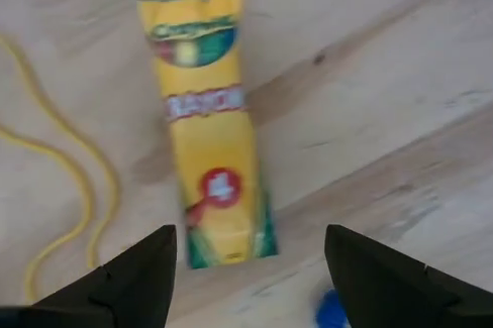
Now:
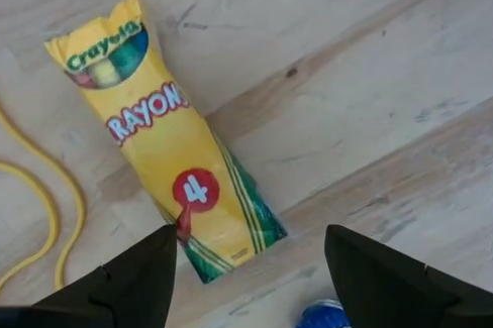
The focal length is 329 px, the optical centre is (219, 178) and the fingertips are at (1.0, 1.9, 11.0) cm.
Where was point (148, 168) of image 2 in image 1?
[187, 153]
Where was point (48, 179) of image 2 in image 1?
[84, 162]
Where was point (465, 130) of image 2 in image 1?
out of view
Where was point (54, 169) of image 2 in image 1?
[88, 153]
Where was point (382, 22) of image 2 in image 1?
[410, 10]
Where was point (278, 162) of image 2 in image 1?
[304, 147]
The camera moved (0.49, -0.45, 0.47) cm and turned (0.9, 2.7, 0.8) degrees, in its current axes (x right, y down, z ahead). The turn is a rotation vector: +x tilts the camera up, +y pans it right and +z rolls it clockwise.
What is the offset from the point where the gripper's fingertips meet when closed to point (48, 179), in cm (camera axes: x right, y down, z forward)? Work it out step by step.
In image 1: (84, 162)
Lens distortion: small, but the shift is too small to rely on once the turn is undone
Estimated depth ≈ 13.5 cm
Right of the camera = (x − centre x) × depth / focal length = (48 − 219) × 13.5 / 329 = -7.0 cm
Down from the camera = (y − centre y) × depth / focal length = (179 − 178) × 13.5 / 329 = 0.0 cm
From the fingertips = (right, down, depth) − fingertips = (-7.0, 0.0, 13.5) − (1.0, 1.9, 11.0) = (-8.0, -1.9, 2.5) cm
Is that point where the fingertips would close? no
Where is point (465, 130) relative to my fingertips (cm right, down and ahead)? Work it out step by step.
In image 1: out of view, so can't triangulate
Estimated depth ≈ 11.8 cm
Right of the camera = (x − centre x) × depth / focal length = (465 − 219) × 11.8 / 329 = 8.8 cm
Down from the camera = (y − centre y) × depth / focal length = (130 − 178) × 11.8 / 329 = -1.7 cm
From the fingertips = (right, down, depth) − fingertips = (8.8, -1.7, 11.8) − (1.0, 1.9, 11.0) = (7.8, -3.6, 0.8) cm
Is that point where the fingertips would close? no
